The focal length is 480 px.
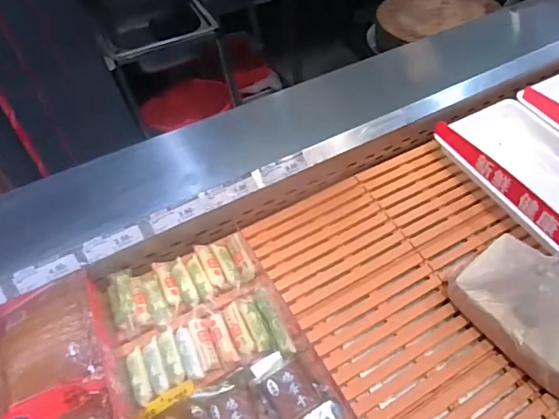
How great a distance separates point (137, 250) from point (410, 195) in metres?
0.694

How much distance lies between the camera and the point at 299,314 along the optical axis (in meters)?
1.099

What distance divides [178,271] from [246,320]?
0.205m

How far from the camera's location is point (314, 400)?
911 millimetres

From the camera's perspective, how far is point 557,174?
1.214 metres

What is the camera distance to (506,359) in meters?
0.941

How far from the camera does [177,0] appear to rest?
204.4 cm

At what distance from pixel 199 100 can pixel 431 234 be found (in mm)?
1248

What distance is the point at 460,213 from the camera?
1179 mm

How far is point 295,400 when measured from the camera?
91.3 cm

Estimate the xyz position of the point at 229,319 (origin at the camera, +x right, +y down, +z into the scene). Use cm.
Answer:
(-10.1, 23.6, 107.5)

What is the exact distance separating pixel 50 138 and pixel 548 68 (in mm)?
1636

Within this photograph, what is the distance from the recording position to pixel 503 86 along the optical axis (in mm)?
1400

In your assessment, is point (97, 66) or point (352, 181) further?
point (97, 66)

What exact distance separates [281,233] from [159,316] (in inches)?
12.96

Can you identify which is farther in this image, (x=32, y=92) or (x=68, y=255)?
(x=32, y=92)

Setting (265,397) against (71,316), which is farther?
(71,316)

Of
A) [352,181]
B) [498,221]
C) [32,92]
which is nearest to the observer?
[498,221]

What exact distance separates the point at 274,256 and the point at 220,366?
27.7 centimetres

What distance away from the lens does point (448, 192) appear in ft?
4.079

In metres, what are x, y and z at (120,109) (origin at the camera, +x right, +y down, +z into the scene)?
(-0.536, -0.351, 1.785)

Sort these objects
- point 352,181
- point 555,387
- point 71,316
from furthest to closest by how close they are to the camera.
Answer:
point 352,181 > point 71,316 > point 555,387

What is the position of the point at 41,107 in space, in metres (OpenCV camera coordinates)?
(-0.726, -0.322, 1.644)
